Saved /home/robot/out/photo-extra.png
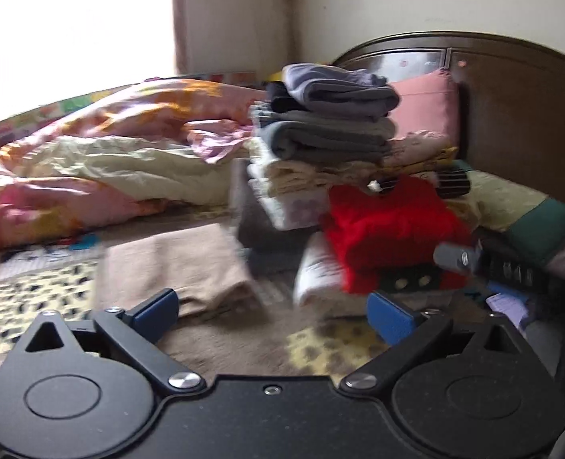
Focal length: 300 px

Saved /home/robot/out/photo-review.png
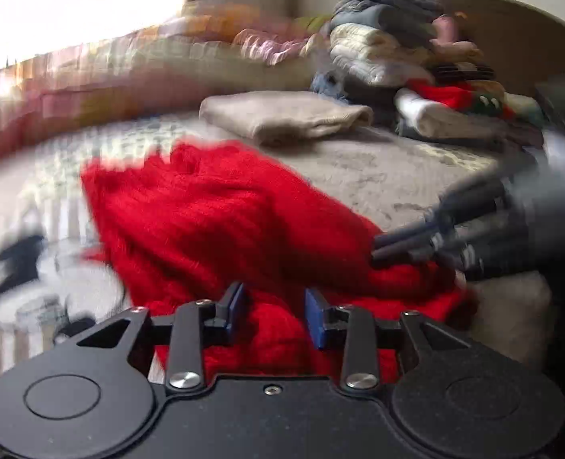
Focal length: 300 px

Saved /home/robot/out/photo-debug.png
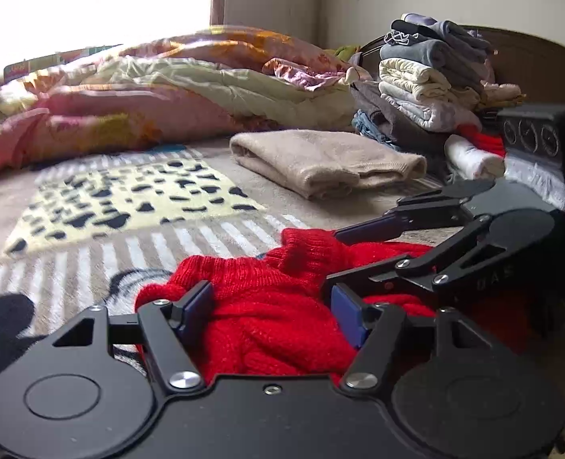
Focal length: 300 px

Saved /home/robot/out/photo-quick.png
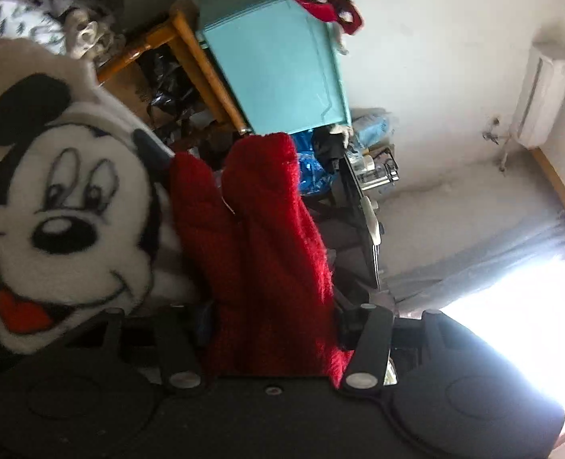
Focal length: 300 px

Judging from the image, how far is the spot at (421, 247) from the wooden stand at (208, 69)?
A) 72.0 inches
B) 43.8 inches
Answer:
A) 72.0 inches
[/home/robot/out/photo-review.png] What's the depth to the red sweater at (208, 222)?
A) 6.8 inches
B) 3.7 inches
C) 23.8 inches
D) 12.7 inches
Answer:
A) 6.8 inches
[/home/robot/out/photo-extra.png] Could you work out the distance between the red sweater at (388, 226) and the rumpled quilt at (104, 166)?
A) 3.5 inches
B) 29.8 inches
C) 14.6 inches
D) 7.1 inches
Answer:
B) 29.8 inches
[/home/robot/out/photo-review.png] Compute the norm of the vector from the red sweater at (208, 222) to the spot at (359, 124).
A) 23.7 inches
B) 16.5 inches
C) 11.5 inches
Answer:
B) 16.5 inches
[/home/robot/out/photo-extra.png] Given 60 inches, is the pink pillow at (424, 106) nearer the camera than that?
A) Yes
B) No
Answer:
A) Yes
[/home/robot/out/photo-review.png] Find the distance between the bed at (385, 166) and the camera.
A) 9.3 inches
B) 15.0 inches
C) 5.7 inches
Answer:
B) 15.0 inches
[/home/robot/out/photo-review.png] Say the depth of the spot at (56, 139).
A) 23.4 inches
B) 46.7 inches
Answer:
A) 23.4 inches
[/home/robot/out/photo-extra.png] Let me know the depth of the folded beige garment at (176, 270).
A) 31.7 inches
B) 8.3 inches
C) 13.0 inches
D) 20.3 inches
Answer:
D) 20.3 inches
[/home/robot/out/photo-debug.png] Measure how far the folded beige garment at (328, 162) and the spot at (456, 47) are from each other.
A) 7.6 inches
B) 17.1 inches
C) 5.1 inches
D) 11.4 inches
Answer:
B) 17.1 inches
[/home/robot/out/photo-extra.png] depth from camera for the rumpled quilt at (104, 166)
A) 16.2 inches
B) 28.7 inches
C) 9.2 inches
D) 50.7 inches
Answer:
B) 28.7 inches
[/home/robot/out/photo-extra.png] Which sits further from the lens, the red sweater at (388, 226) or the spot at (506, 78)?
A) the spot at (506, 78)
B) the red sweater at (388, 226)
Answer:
A) the spot at (506, 78)
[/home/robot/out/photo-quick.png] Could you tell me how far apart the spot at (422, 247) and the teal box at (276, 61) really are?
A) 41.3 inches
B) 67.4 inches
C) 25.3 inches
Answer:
B) 67.4 inches
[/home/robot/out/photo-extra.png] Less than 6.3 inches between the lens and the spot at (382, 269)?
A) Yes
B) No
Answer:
B) No
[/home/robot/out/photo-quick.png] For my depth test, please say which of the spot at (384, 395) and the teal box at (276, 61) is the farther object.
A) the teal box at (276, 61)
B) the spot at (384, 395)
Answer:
A) the teal box at (276, 61)
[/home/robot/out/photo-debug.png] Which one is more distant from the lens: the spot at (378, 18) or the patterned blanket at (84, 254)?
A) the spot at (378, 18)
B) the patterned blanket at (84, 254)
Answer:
A) the spot at (378, 18)
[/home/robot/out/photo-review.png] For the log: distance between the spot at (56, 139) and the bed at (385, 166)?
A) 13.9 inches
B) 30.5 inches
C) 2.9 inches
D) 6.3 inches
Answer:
B) 30.5 inches
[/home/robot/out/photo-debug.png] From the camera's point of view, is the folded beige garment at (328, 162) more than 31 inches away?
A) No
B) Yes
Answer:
A) No
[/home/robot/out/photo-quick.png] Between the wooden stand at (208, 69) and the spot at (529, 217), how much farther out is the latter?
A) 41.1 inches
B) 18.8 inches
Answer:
A) 41.1 inches
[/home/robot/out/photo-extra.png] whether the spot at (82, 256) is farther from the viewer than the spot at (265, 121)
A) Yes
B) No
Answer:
A) Yes
